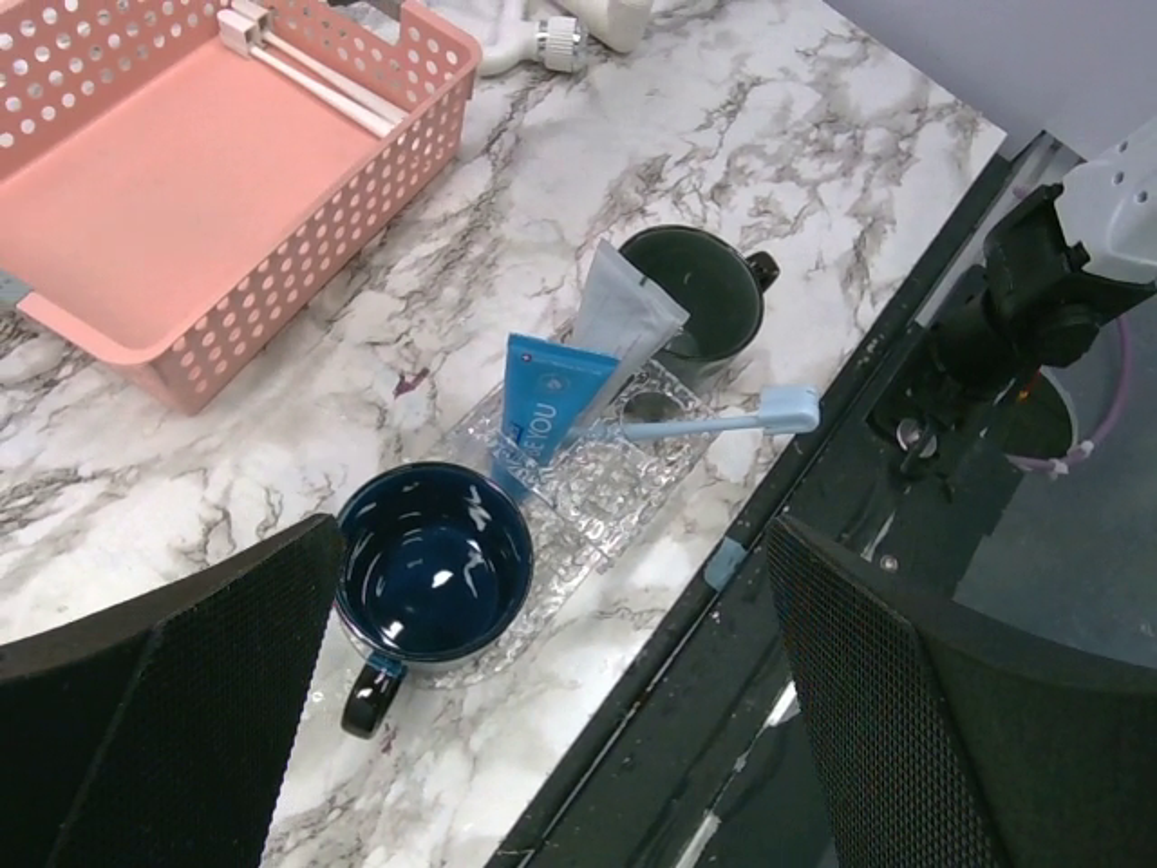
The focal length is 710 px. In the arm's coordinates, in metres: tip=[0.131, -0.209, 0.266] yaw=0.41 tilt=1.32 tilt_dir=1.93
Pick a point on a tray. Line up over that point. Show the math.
Tray: at (187, 198)
Spot straight below the gripper: (486, 653)
Offset right in the picture ≈ -0.204 m
Offset up in the picture ≈ 0.287 m
Picture right, in the arm's axes = (cos(yaw), sin(yaw)) = (cos(0.41), sin(0.41)) = (0.917, 0.399)
Picture up, in the arm's axes = (-sin(yaw), cos(yaw)) = (-0.399, 0.917)
Move = offset right × picture right + offset up × picture up = -0.204 × (0.917, 0.399) + 0.287 × (-0.399, 0.917) = (-0.302, 0.182) m
Goal = tip + move = (0.131, -0.209) + (-0.302, 0.182) = (-0.171, -0.027) m
Distance to move = √((-0.302)² + 0.182²) = 0.353 m
Already lined up (within 0.02 m)? 0.353 ≥ 0.02, so no
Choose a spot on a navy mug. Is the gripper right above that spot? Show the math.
Navy mug: at (440, 552)
Spot straight below the gripper: (486, 653)
Offset right in the picture ≈ -0.024 m
Offset up in the picture ≈ 0.064 m
Picture right, in the arm's axes = (cos(yaw), sin(yaw)) = (cos(0.41), sin(0.41)) = (0.917, 0.399)
Picture up, in the arm's axes = (-sin(yaw), cos(yaw)) = (-0.399, 0.917)
Move = offset right × picture right + offset up × picture up = -0.024 × (0.917, 0.399) + 0.064 × (-0.399, 0.917) = (-0.048, 0.049) m
Goal = tip + move = (0.131, -0.209) + (-0.048, 0.049) = (0.083, -0.160) m
Distance to move = √((-0.048)² + 0.049²) = 0.069 m
Lined up (within 0.02 m)? 0.069 ≥ 0.02, so no
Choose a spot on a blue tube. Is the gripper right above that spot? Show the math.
Blue tube: at (552, 378)
Spot straight below the gripper: (486, 653)
Offset right in the picture ≈ 0.016 m
Offset up in the picture ≈ 0.105 m
Picture right, in the arm's axes = (cos(yaw), sin(yaw)) = (cos(0.41), sin(0.41)) = (0.917, 0.399)
Picture up, in the arm's axes = (-sin(yaw), cos(yaw)) = (-0.399, 0.917)
Move = offset right × picture right + offset up × picture up = 0.016 × (0.917, 0.399) + 0.105 × (-0.399, 0.917) = (-0.027, 0.103) m
Goal = tip + move = (0.131, -0.209) + (-0.027, 0.103) = (0.104, -0.106) m
Distance to move = √((-0.027)² + 0.103²) = 0.106 m
Lined up (within 0.02 m)? 0.106 ≥ 0.02, so no
